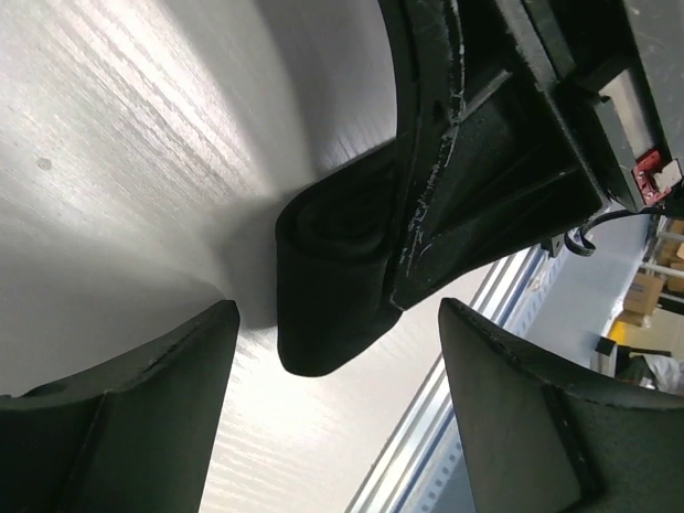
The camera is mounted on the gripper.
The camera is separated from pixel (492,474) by 4in.
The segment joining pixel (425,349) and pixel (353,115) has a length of 6in.
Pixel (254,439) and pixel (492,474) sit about 4in from each other.
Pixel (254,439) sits 7in from the camera.
